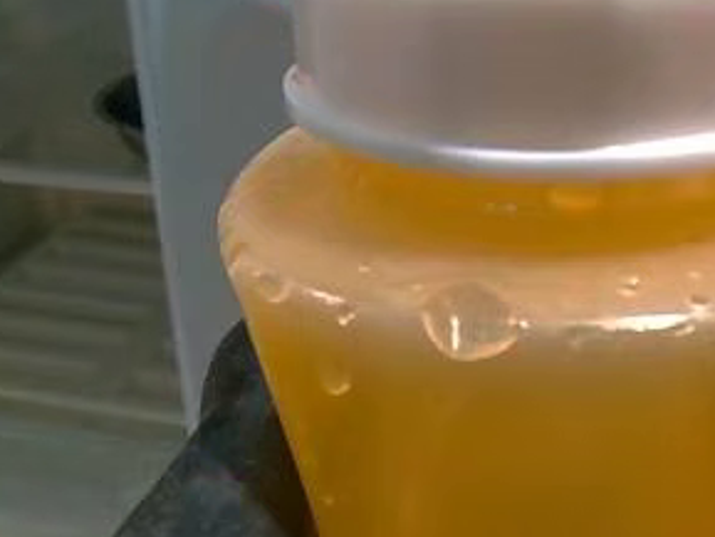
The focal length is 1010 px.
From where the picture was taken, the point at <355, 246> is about 6 centimeters away.
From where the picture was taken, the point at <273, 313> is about 6 centimeters away.
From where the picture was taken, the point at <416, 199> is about 6 centimeters away.
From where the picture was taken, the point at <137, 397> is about 64 centimeters away.
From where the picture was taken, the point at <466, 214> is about 6 centimeters away.
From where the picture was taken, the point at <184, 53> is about 26 centimeters away.
